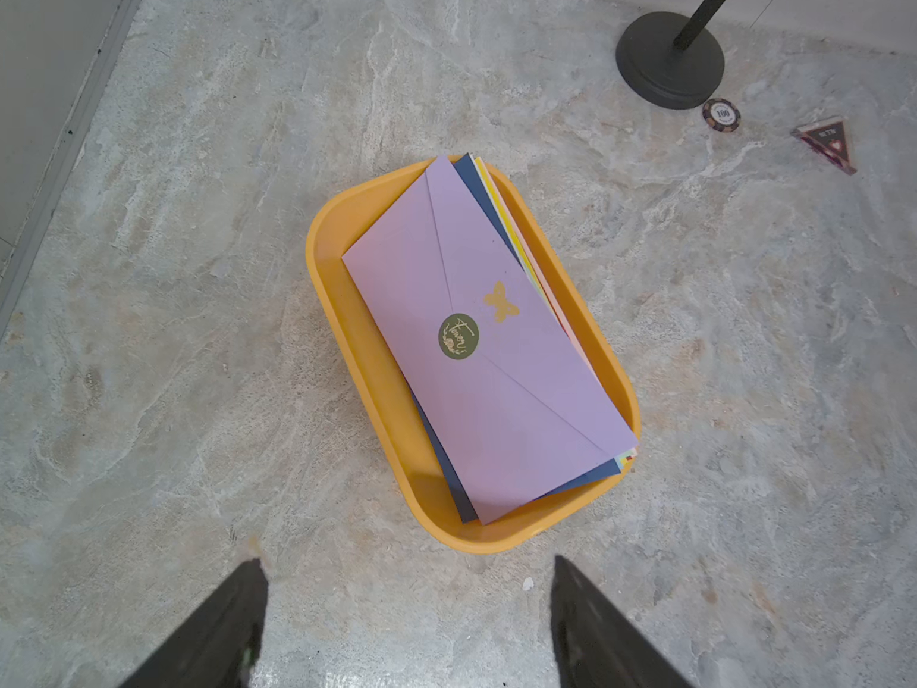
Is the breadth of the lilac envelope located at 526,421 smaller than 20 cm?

yes

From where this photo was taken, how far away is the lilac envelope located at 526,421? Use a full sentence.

The camera is separated from the lilac envelope located at 526,421 by 25 cm.

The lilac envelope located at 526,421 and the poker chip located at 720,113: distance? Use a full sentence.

Taking depth into account, the lilac envelope located at 526,421 and the poker chip located at 720,113 are 40 cm apart.

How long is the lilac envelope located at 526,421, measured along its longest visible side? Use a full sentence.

A ruler laid along the lilac envelope located at 526,421 would read about 21 cm.

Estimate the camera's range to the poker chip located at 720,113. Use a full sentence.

The distance between the lens and the poker chip located at 720,113 is 42 cm.

